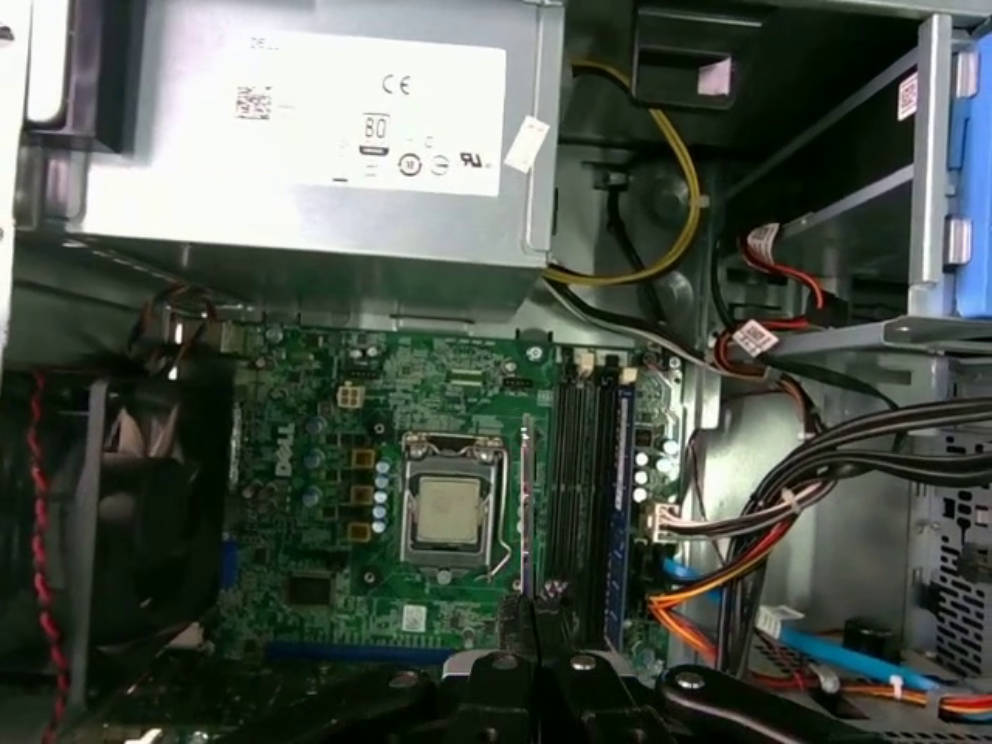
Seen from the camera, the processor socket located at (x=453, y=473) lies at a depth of 30.7 cm.
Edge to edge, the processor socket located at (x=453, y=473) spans 5.0 cm.
